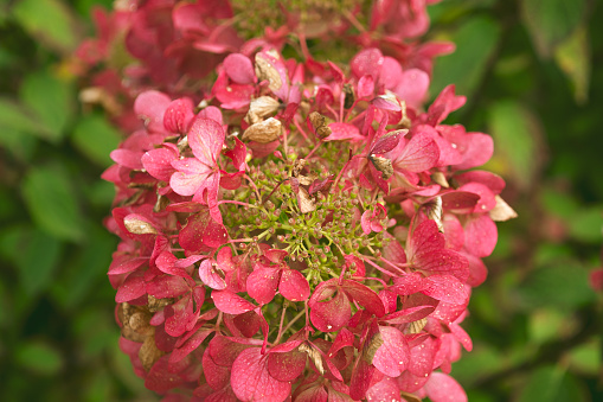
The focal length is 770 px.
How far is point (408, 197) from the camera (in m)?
0.298
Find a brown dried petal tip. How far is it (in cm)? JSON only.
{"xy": [263, 131], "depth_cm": 28.9}
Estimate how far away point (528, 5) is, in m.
0.431
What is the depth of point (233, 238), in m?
0.294
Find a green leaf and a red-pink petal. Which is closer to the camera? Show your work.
Green leaf: pixel (517, 141), depth: about 49.1 cm
Red-pink petal: pixel (391, 352), depth: about 26.9 cm
Compare the depths: 26.9 < 49.1
Closer: red-pink petal
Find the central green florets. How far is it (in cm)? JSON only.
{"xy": [308, 228], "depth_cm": 28.6}
